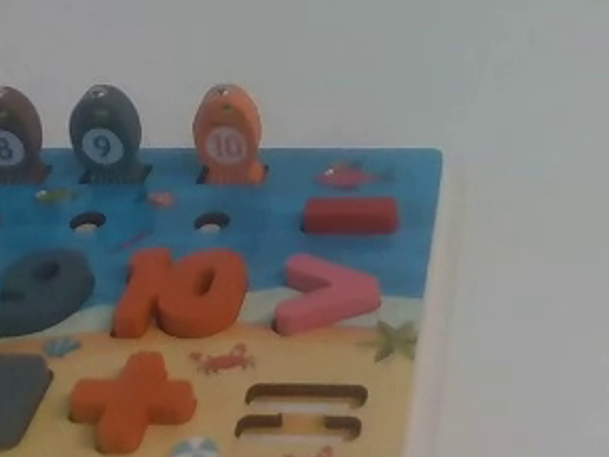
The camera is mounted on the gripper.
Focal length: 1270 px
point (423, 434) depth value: 37 cm
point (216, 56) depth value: 60 cm
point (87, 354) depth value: 40 cm
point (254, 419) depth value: 37 cm
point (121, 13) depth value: 66 cm
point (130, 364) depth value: 39 cm
